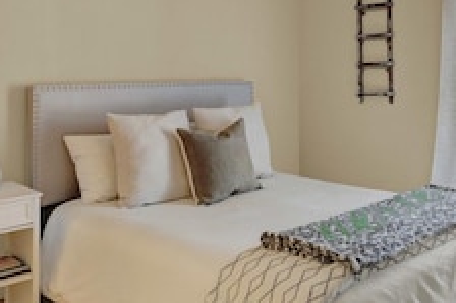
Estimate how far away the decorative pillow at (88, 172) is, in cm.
308.4
